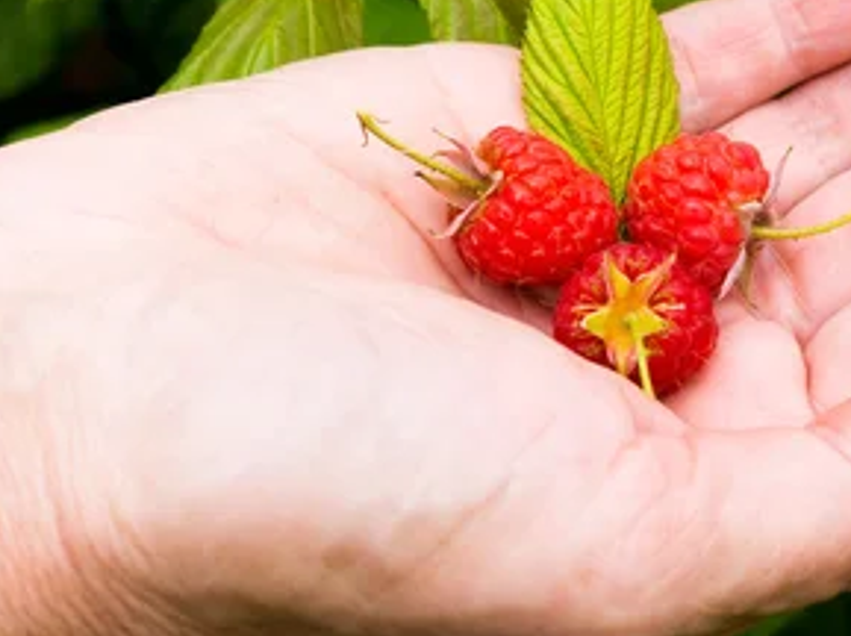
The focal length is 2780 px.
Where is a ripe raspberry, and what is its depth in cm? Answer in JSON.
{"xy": [519, 207], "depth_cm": 36.2}
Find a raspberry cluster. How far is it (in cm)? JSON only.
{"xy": [613, 245], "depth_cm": 37.2}
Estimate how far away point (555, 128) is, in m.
0.38
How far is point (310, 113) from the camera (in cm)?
37.0
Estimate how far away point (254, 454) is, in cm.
31.0
